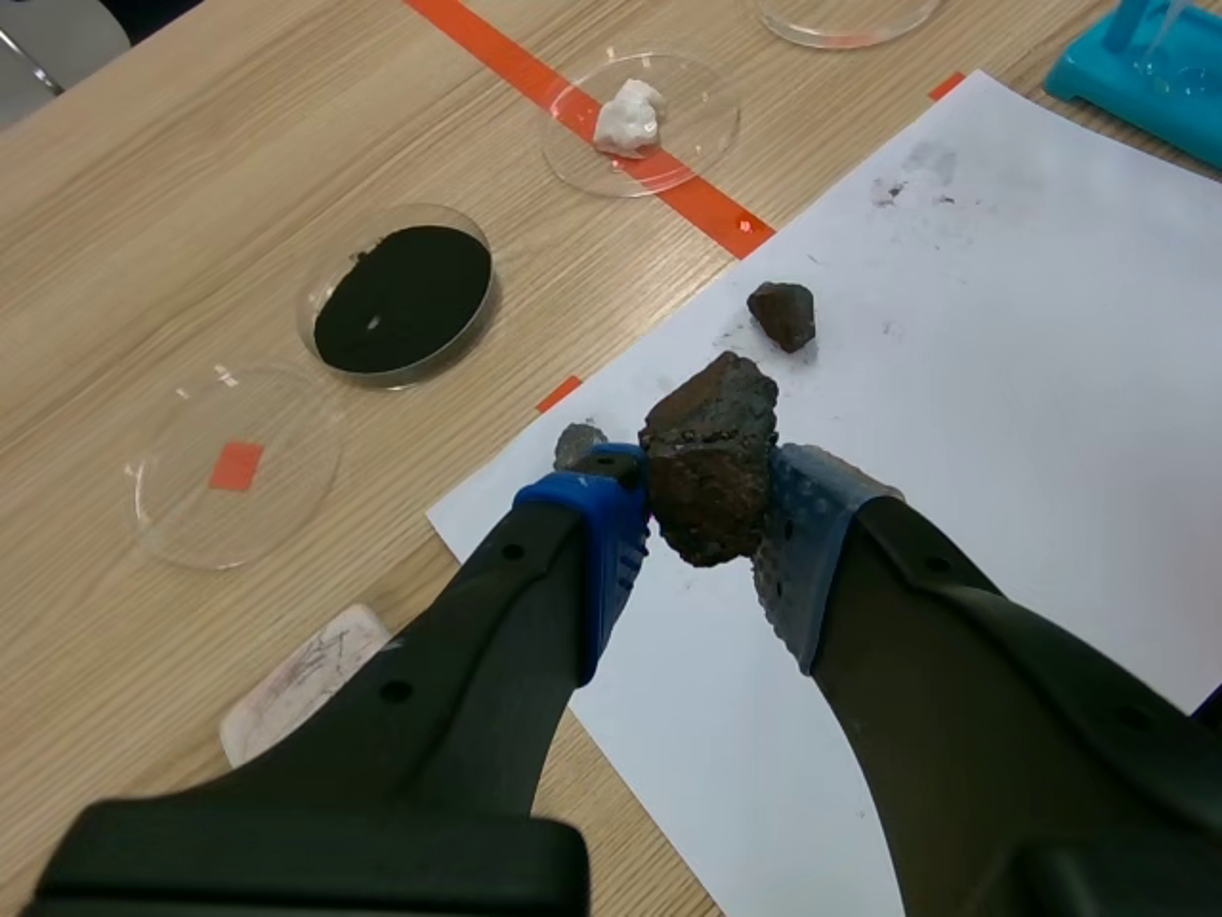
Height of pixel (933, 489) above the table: 0 mm
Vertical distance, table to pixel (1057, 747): 160 mm
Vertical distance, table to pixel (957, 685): 146 mm
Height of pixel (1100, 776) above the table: 164 mm
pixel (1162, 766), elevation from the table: 166 mm
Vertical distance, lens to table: 244 mm
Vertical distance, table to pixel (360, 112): 0 mm
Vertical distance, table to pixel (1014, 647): 155 mm
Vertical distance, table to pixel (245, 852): 191 mm
